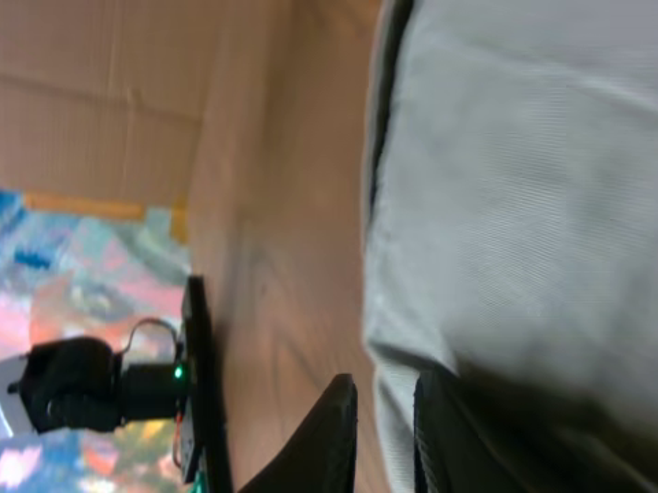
1. Quick one: gripper-relative move to the cloth located at (599, 149), all three components?
57 mm to the right, then 45 mm up, then 46 mm forward
